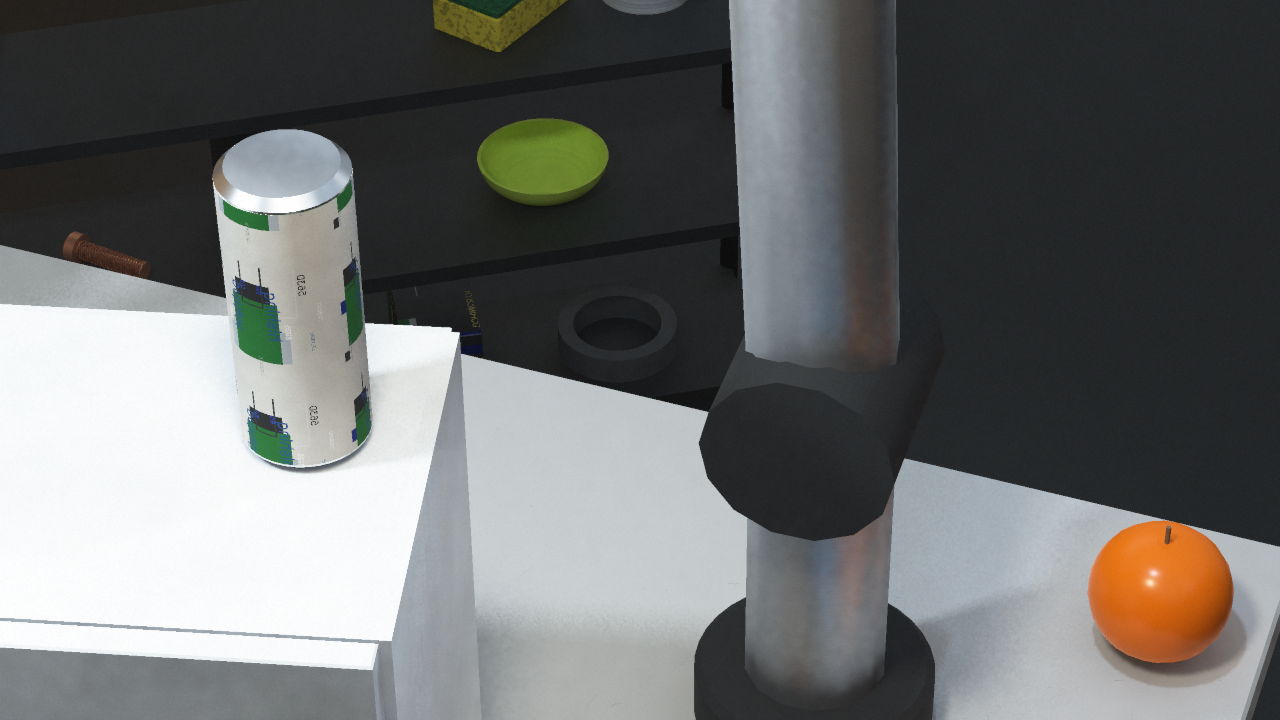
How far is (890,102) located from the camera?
1312 millimetres

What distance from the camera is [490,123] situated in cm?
302.9

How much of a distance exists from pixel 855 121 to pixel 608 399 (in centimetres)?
46.6

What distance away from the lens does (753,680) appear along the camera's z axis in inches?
59.75

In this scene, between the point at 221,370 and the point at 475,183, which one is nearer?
the point at 221,370

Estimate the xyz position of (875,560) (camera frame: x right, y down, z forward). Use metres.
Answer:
(0.108, 0.092, 1.457)

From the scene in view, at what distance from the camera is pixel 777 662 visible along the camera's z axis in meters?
1.493

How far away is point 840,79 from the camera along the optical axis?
4.210 feet

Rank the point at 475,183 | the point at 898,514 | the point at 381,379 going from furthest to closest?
the point at 475,183
the point at 898,514
the point at 381,379

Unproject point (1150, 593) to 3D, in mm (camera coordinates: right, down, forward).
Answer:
(246, 112, 1535)

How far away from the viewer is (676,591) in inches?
63.75

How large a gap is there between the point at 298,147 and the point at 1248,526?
59.48 inches

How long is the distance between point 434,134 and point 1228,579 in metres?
1.573

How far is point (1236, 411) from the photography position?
269.0cm

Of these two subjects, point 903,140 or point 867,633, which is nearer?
point 867,633

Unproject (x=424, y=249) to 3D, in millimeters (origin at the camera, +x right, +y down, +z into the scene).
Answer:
(-174, -89, 2569)

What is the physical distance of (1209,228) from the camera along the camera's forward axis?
2.890 m

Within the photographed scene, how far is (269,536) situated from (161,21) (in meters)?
1.340

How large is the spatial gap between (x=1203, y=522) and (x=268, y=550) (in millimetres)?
1472

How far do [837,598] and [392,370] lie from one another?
0.258 metres

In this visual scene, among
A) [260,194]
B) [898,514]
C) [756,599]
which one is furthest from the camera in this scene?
[898,514]

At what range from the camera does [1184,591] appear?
1534 mm

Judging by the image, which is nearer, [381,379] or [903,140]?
[381,379]
